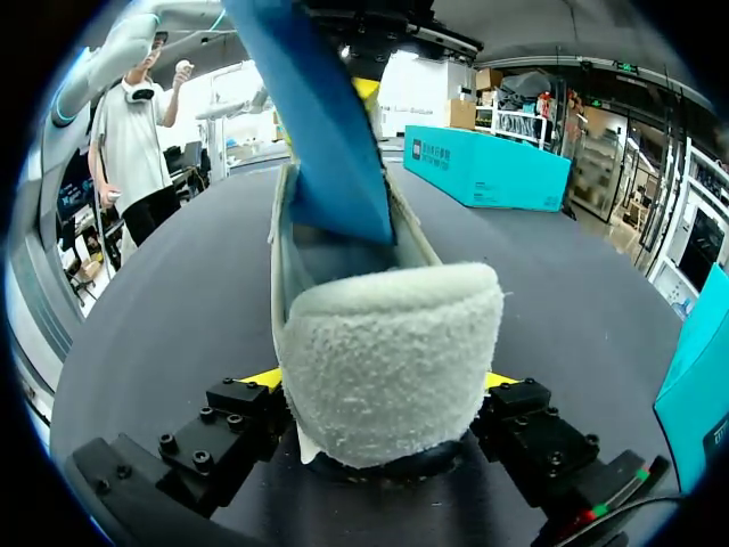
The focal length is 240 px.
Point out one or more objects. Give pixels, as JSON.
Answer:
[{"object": "insole", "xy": [318, 127]}]

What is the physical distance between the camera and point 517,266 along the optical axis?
254 mm

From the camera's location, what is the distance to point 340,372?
0.05 m

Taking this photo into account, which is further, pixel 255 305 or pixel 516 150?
pixel 516 150

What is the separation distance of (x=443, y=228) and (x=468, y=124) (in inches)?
106.56

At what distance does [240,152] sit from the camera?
10.153 ft

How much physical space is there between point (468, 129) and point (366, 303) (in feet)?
9.78

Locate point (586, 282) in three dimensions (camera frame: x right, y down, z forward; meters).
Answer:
(0.275, 0.002, 0.232)

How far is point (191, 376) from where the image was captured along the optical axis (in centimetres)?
12.7

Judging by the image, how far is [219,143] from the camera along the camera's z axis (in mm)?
1406

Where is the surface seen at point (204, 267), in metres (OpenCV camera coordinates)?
(-0.219, -0.017, 0.240)

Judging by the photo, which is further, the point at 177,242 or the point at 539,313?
the point at 177,242

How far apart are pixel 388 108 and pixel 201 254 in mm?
4099

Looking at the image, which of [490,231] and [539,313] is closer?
[539,313]

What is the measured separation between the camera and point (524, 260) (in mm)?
266

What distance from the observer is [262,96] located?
1050 millimetres

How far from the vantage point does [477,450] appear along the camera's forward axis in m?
0.10

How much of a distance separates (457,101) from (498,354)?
2887mm
